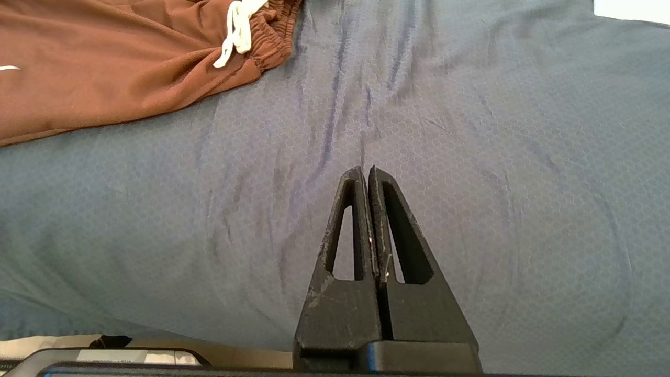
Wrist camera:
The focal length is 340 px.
(1) The spot at pixel (280, 51) is how far from the camera? In mm, please. No need to be exact. Digits only.
Solution: 347
(2) Measure how far the spot at pixel (280, 51) and the spot at pixel (263, 239) are from each other. In mm, please. No need to be exact. Digits only.
Solution: 200
(3) quick q: the spot at pixel (231, 64) farther from cam than the spot at pixel (532, 228)? (Y/N)
Solution: Y.
(4) Which one is closer to the lens, the spot at pixel (499, 76) or the spot at pixel (263, 239), in this image?
Solution: spot at pixel (263, 239)
(5) Where along the depth axis is the spot at pixel (305, 212), counting from the camera? In mm, please. No need to be exact. Digits only.
Solution: 269
(6) Measure the straight-line distance from the spot at pixel (305, 212) to the spot at pixel (499, 76). In mm, please. No need to be exact. Digits only.
Solution: 229
(7) What's the depth of the spot at pixel (278, 188) in this frame? In mm, please. No need to be exact. Digits only.
Solution: 280
